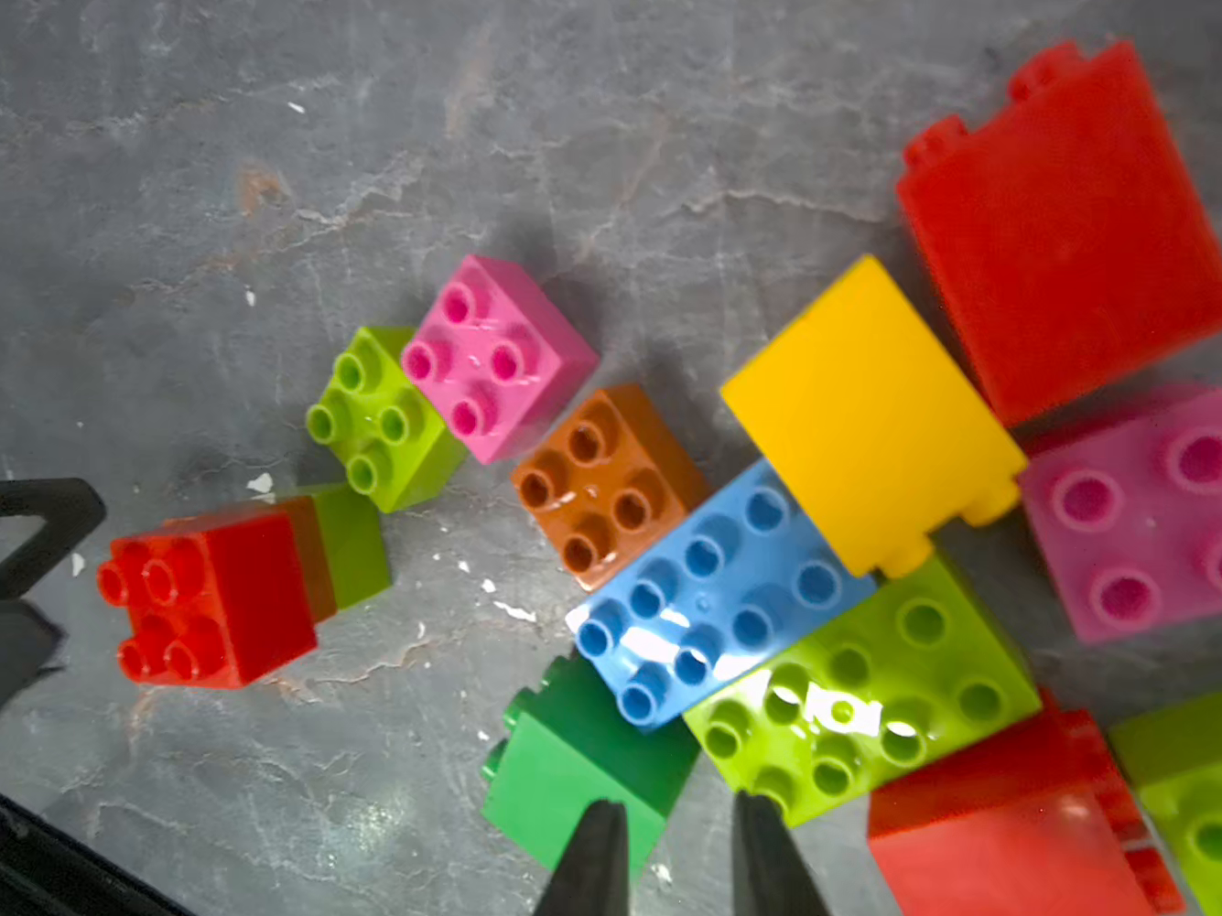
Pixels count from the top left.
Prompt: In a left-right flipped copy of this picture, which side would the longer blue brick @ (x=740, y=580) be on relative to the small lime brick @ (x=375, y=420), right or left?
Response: left

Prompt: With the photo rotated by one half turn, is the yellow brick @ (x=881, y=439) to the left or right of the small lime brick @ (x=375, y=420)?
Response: left

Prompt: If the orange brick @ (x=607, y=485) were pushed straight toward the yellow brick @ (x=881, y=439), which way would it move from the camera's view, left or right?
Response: right

